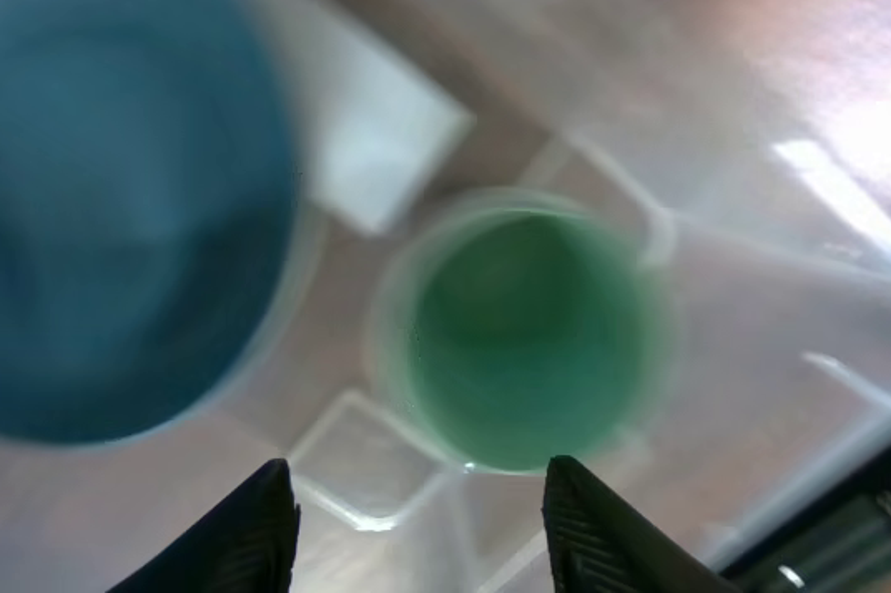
Q1. What vertical correction in the tool frame aligns the tool tip with the white label near column 378, row 135, in inches? Tell me briefly.
A1. 1.1 in up.

Q2. Where does the blue bowl near column 77, row 213 sit, left or right, with respect to the gripper? Tell me briefly.
A2. Left!

Q3. how much further does the gripper need to advance to be level with the white label near column 378, row 135
In inches, please. Tell me briefly.
A3. The white label near column 378, row 135: 7.3 in.

Q4. How far laterally do the gripper fingers have to travel to be aligned with the white label near column 378, row 135, in inches? Tell me briefly.
A4. Looks like 0.8 in to the left.

Q5. In gripper-forward terms, how far away is the blue bowl near column 77, row 213 from the tips, in inches? Answer in a sentence.
A5. That'd be 6.4 in.

